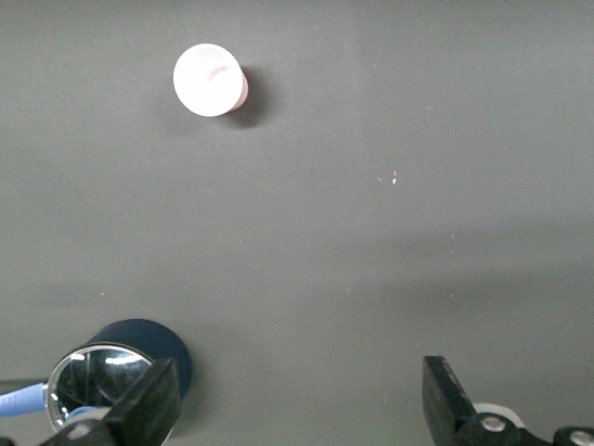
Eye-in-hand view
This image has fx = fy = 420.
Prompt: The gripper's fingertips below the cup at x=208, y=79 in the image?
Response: yes

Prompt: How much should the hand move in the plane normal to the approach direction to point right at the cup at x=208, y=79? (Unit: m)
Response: left: 0.128 / up: 0.202

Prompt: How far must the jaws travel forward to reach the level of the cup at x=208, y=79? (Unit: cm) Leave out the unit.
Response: 33.6

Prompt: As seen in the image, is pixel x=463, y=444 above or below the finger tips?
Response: below

